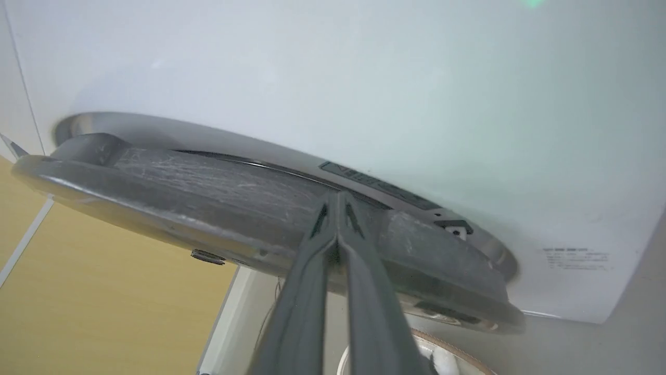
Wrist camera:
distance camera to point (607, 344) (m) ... 0.398
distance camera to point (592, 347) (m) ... 0.409
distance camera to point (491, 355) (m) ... 0.471
